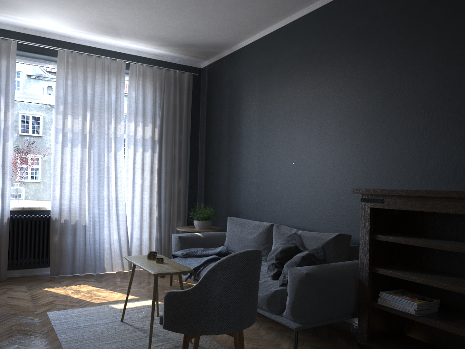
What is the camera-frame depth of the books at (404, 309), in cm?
273.1
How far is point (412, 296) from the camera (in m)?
2.720
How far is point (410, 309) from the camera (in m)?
2.726
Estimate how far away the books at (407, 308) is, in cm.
273.1
